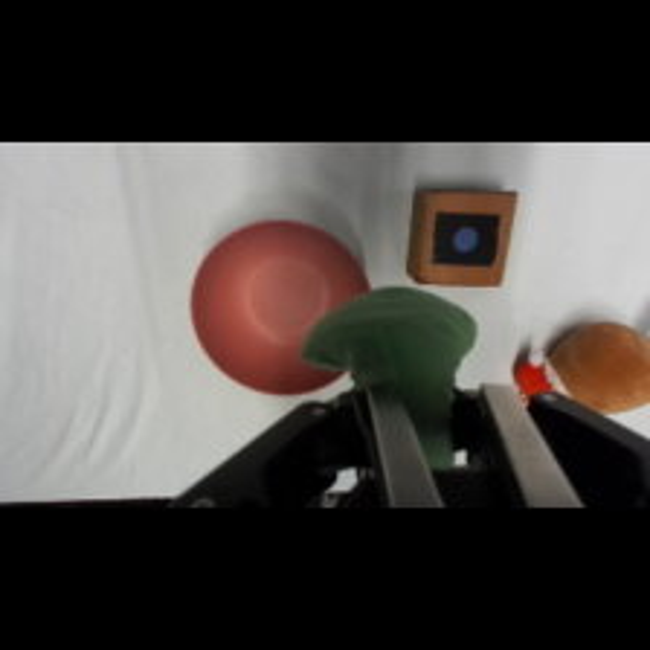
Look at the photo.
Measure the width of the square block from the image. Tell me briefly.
About 9 cm.
